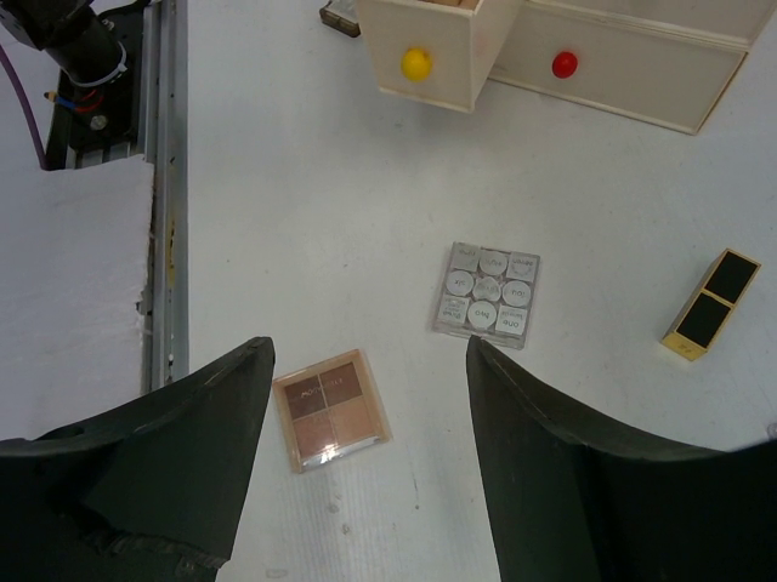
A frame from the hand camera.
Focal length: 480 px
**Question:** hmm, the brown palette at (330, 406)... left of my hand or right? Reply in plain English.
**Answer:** It's left for the brown palette at (330, 406).

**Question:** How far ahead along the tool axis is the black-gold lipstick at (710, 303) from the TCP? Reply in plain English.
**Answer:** Looks like 10.8 cm.

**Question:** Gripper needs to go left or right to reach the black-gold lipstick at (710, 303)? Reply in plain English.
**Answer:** Right.

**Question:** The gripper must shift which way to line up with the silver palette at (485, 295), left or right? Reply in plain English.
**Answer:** Right.

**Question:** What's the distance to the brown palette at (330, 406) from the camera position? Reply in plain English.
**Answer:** Estimated at 33.1 cm.

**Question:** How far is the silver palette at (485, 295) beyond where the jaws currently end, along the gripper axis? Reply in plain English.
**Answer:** 13.5 cm.

